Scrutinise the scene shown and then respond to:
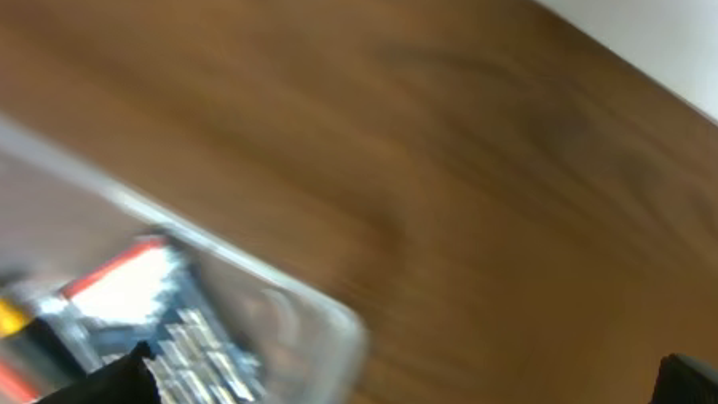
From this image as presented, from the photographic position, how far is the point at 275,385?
0.36 meters

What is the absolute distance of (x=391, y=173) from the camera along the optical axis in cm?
38.2

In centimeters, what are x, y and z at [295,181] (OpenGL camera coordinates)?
(-4.4, 1.5, -37.0)

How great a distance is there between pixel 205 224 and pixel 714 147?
0.43 m

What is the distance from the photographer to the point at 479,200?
0.39m

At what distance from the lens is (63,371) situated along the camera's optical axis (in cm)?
32.8

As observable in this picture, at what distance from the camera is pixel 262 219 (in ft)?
1.20

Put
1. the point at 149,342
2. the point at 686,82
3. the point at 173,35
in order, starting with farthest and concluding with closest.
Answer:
the point at 686,82
the point at 173,35
the point at 149,342

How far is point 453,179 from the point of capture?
0.39 meters

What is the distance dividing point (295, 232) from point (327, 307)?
5.8 cm

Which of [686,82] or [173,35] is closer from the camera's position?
[173,35]

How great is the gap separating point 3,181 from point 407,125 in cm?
26.5

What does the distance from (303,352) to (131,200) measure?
15.3 cm

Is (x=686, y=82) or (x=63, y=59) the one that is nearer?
(x=63, y=59)

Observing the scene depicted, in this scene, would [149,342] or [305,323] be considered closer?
[149,342]

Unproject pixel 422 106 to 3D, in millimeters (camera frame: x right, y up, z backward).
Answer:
(48, 72, -388)

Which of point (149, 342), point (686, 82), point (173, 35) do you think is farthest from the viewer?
point (686, 82)

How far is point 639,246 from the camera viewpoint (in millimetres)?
414

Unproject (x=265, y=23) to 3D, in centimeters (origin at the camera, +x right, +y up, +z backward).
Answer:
(-6.5, 12.6, -37.2)

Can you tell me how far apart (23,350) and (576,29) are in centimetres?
45.7

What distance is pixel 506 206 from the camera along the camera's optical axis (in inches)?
15.59

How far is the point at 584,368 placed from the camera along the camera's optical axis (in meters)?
0.40

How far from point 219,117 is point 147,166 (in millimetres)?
57
